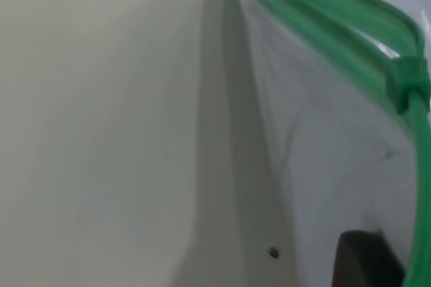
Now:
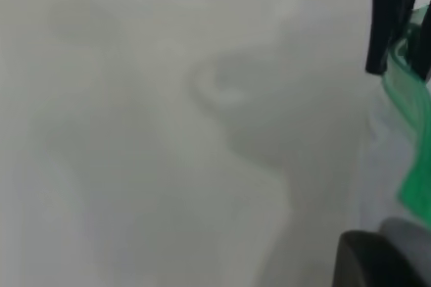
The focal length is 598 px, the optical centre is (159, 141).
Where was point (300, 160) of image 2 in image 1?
[155, 39]
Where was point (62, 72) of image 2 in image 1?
out of view
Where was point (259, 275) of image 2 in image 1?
[89, 193]
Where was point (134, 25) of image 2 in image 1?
out of view
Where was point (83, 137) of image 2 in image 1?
out of view
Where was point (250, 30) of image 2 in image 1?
out of view
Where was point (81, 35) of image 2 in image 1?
out of view
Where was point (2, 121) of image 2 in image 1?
out of view
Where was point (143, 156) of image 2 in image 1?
out of view
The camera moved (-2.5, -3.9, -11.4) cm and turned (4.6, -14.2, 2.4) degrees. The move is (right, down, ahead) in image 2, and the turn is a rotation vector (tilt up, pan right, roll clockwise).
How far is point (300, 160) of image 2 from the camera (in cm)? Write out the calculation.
In image 1: (155, 39)
Lens distortion: small
Corrected for the turn = (155, 39) rotated by (-4.6, 14.2, -2.4) degrees = (302, 83)
Shift in y = 83 - 160 = -77 px
Pixels from centre = 83 - 141 = -58 px
Depth = (focal length * move down - pixels from centre * move ahead) / shift = (598 * (-3.9) - (-58) * (-11.4)) / (-77) = (-2332.2 - 661.2) / (-77) = -2993.4 / (-77) = 38.9 cm
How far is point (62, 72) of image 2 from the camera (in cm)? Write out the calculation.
In image 1: out of view, so can't triangulate
Depth ~ 43.4 cm
